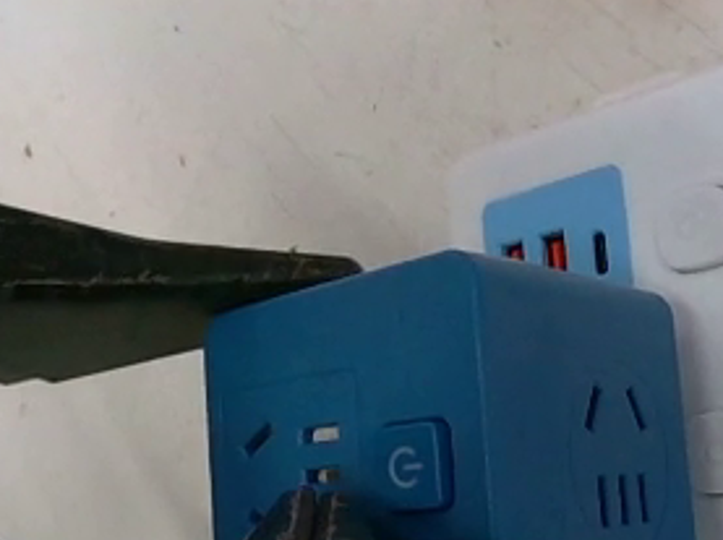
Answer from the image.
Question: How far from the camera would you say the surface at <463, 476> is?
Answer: About 135 millimetres from the camera.

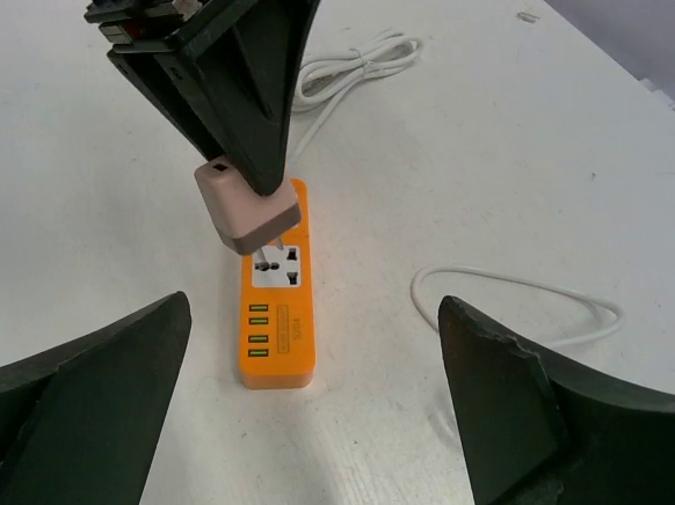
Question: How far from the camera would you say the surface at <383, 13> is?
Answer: About 561 millimetres from the camera.

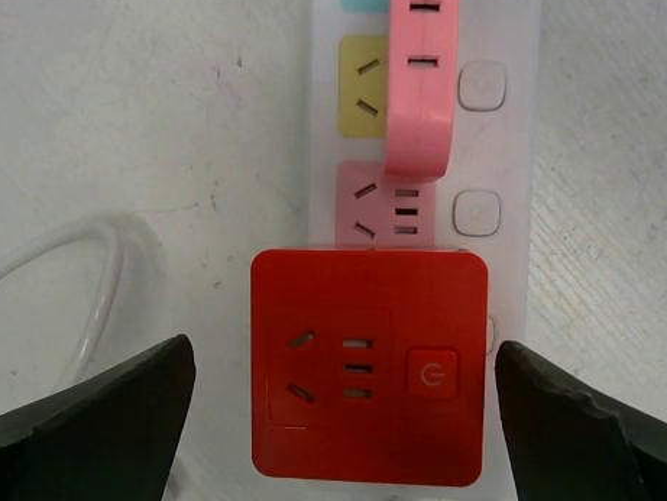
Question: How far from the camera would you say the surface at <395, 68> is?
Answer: About 138 millimetres from the camera.

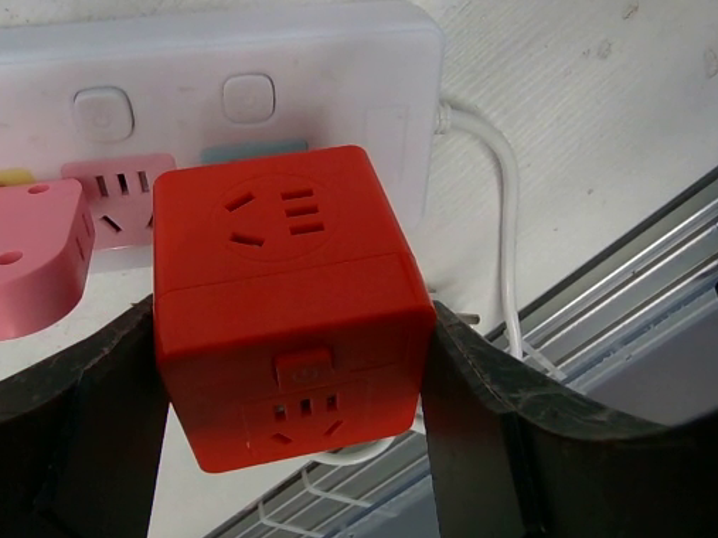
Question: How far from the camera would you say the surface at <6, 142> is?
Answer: About 149 millimetres from the camera.

